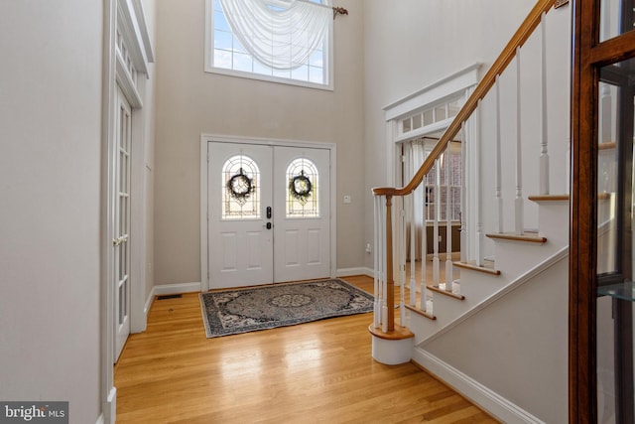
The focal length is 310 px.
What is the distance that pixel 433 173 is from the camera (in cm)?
649

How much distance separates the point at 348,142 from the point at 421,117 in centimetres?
131

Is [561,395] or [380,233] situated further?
[380,233]

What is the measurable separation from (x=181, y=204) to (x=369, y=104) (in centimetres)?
323

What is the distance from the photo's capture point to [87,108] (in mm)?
1302

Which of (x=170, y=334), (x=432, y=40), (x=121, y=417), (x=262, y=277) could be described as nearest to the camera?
(x=121, y=417)

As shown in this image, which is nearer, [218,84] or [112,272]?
[112,272]

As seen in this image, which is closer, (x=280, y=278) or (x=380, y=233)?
(x=380, y=233)

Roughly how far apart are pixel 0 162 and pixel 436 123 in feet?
12.2

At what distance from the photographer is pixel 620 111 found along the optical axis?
783 mm

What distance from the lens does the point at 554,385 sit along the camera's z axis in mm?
1444

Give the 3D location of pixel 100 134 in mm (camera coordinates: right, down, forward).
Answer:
(-1030, -368, 1476)

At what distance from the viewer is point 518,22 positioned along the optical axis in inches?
106

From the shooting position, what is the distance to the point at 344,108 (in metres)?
5.04

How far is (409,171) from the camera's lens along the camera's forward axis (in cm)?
551

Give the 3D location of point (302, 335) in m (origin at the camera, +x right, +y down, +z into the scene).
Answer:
(-0.14, 1.10, 2.78)

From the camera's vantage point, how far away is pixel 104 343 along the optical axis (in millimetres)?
1518

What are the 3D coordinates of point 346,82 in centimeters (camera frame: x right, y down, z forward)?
(48, -210, 505)

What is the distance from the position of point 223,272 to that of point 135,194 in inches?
72.0

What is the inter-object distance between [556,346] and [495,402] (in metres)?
0.51

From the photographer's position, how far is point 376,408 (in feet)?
5.76

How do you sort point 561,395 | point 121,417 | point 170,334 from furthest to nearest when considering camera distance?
point 170,334, point 121,417, point 561,395

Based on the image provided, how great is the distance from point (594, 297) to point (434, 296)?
54.3 inches
